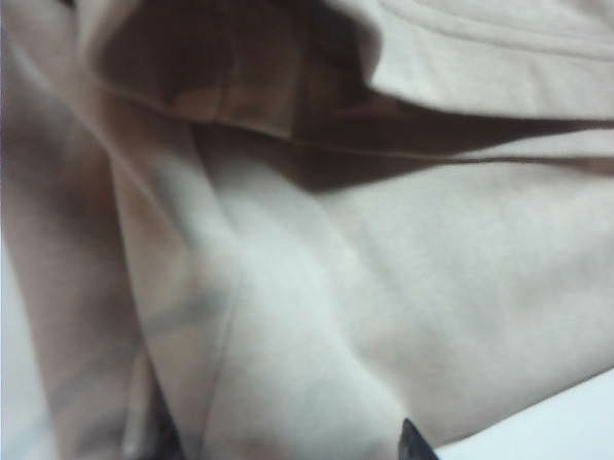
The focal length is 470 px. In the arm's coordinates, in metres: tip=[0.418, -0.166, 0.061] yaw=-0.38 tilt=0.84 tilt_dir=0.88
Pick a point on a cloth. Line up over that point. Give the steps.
Cloth: at (302, 225)
Where the gripper would land: (288, 433)
Error right in the picture ≈ 0.002 m
Error up in the picture ≈ 0.048 m
Picture right, in the arm's axes = (cos(yaw), sin(yaw)) = (cos(-0.38), sin(-0.38)) = (0.929, -0.371)
Picture up, in the arm's axes = (-sin(yaw), cos(yaw)) = (0.371, 0.929)
Move = error right × picture right + error up × picture up = 0.002 × (0.929, -0.371) + 0.048 × (0.371, 0.929) = (0.020, 0.044) m
Target = tip + move = (0.418, -0.166) + (0.020, 0.044) = (0.438, -0.122) m
Distance to move = √(0.020² + 0.044²) = 0.048 m
Lined up already (within 0.02 m)? 0.048 ≥ 0.02, so no
